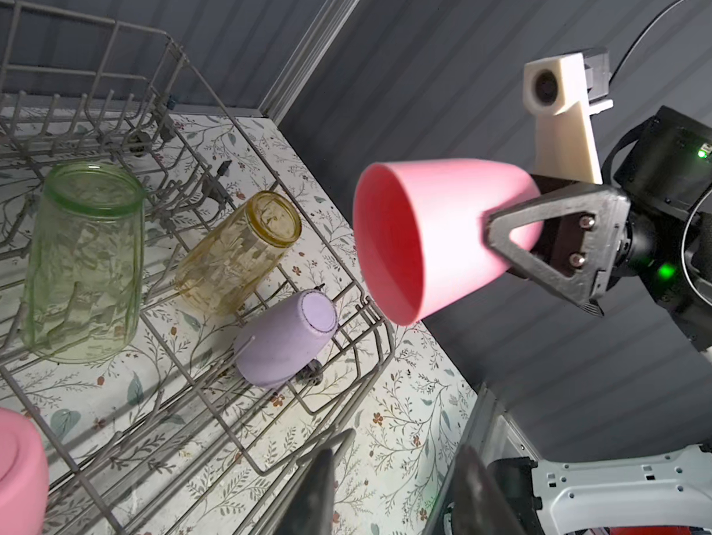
Numbering the items starting from the image's right edge, which gets number 1, the pink cup at (422, 204) or the lilac cup at (283, 337)?
the pink cup

On the horizontal interval spanning the centers of the lilac cup at (283, 337) and the pink cup at (422, 204), which end, left or right, is the pink cup at (422, 204) at?
right

